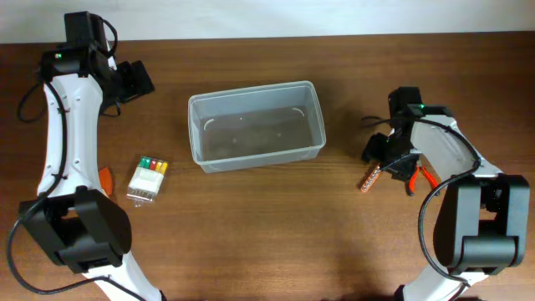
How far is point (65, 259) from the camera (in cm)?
49.7
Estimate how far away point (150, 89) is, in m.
0.75
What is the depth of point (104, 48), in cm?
63.9
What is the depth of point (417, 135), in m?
0.64
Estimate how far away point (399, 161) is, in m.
0.79
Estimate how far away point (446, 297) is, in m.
0.59
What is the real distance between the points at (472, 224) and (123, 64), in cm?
64.0
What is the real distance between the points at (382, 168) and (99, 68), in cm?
59.1
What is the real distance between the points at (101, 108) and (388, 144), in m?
0.57
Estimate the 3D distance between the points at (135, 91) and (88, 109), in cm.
21.1
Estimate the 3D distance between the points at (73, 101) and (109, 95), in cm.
17.0
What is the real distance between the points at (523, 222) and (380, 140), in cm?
39.0
